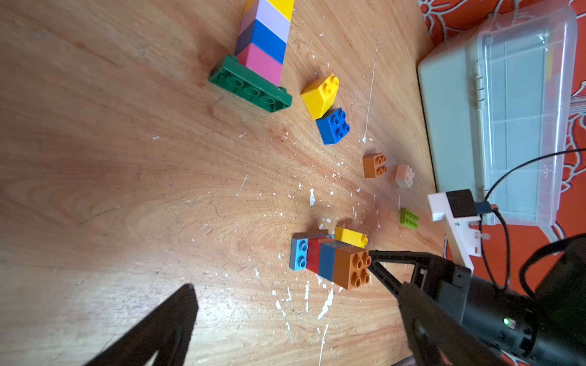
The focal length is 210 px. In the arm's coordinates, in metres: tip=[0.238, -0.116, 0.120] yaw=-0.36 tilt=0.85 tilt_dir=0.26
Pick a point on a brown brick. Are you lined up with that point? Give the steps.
Brown brick: at (374, 165)
Where the gripper would land if lowered vertically: (211, 240)
Gap right in the image ≈ 0.236 m
Gap up in the image ≈ 0.063 m
Image right, in the arm's axes = (cos(yaw), sin(yaw)) = (cos(-0.36), sin(-0.36)) = (0.936, -0.352)
Image up, in the arm's axes = (-sin(yaw), cos(yaw)) = (0.352, 0.936)
Move = gap right * image right + gap up * image up = 0.236 * (0.936, -0.352) + 0.063 * (0.352, 0.936) = (0.243, -0.024) m
Target = tip + move = (0.238, -0.116) + (0.243, -0.024) = (0.481, -0.140) m
Distance to move = sqrt(0.243^2 + (-0.024)^2) = 0.244 m
Lined up (within 0.02 m)? 0.244 >= 0.02, so no
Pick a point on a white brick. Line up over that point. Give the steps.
White brick: at (404, 175)
Where the gripper would land if lowered vertically: (211, 240)
Gap right in the image ≈ 0.353 m
Gap up in the image ≈ 0.046 m
Image right, in the arm's axes = (cos(yaw), sin(yaw)) = (cos(-0.36), sin(-0.36)) = (0.936, -0.352)
Image up, in the arm's axes = (-sin(yaw), cos(yaw)) = (0.352, 0.936)
Move = gap right * image right + gap up * image up = 0.353 * (0.936, -0.352) + 0.046 * (0.352, 0.936) = (0.347, -0.081) m
Target = tip + move = (0.238, -0.116) + (0.347, -0.081) = (0.585, -0.197) m
Distance to move = sqrt(0.347^2 + (-0.081)^2) = 0.356 m
Lined up before moving (within 0.02 m)? 0.356 >= 0.02, so no
